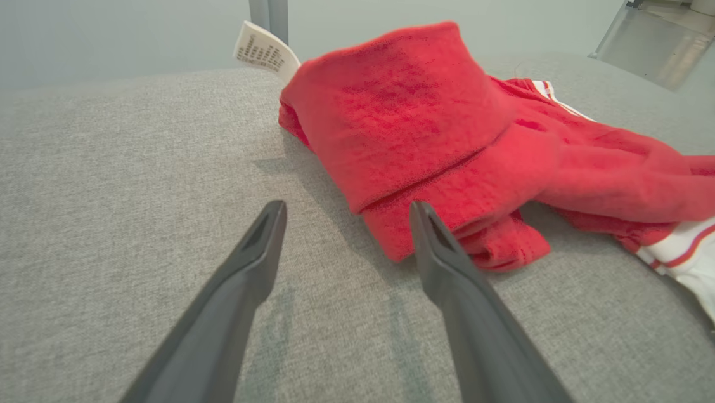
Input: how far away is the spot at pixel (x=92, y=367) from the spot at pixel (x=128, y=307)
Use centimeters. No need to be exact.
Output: 2
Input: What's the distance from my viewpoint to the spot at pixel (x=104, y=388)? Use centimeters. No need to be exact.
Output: 10
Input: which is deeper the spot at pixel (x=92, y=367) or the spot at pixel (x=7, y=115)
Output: spot at pixel (x=7, y=115)
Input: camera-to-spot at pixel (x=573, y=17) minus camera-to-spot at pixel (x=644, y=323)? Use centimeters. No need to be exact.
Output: 68
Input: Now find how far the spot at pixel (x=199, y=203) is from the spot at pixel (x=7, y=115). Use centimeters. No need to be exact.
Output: 19
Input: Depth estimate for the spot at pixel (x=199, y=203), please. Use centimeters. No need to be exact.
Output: 16
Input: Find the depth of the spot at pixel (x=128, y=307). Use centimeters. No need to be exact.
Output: 12
